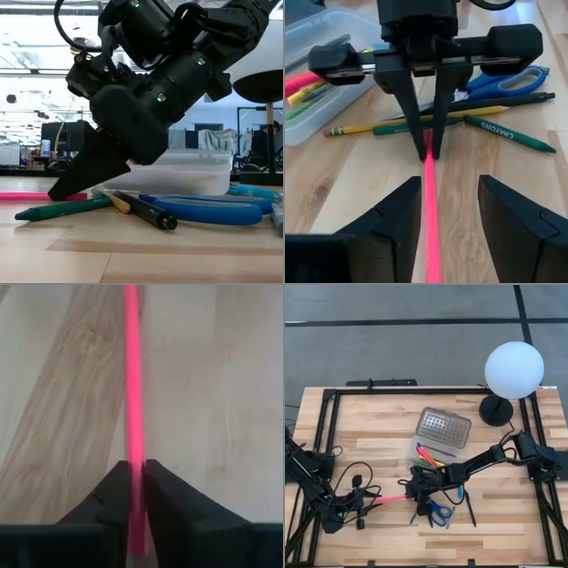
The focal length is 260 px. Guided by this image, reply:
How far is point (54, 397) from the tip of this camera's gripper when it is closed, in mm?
49

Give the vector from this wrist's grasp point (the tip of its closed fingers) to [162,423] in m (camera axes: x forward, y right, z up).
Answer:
(0.000, 0.011, 0.020)

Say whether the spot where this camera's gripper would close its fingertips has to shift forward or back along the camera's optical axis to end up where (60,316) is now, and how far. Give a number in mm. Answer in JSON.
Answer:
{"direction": "forward", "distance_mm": 23}

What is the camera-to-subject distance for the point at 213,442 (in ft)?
0.359

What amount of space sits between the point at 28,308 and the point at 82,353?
1.75 inches

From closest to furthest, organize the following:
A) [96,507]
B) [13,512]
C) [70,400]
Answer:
[96,507] < [13,512] < [70,400]

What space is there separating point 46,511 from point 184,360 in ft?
0.300

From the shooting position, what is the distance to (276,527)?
0.038 m

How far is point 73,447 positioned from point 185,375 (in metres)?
0.061

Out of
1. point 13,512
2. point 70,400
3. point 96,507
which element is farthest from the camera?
point 70,400

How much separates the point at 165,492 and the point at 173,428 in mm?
38

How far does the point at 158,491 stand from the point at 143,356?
0.069 metres

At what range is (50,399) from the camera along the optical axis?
4.38 inches

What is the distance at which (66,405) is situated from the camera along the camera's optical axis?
111 millimetres

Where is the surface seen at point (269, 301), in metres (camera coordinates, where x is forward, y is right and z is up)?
(0.148, 0.069, 0.069)

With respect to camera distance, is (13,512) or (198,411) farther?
(198,411)

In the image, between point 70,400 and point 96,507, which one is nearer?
point 96,507

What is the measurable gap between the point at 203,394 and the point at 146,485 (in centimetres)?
5.0

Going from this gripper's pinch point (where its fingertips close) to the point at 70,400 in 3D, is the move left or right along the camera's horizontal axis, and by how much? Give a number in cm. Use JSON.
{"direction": "left", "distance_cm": 2.9}

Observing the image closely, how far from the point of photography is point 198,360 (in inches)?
4.99

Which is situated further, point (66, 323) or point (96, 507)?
point (66, 323)

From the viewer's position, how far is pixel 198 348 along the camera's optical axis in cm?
13.0

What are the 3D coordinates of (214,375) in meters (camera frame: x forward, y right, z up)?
(0.124, 0.033, 0.024)

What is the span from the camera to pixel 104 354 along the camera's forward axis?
0.124 meters

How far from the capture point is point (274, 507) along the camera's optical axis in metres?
0.099

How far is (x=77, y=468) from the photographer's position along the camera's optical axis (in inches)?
3.90

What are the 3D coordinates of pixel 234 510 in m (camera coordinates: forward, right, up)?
(0.098, 0.034, -0.031)
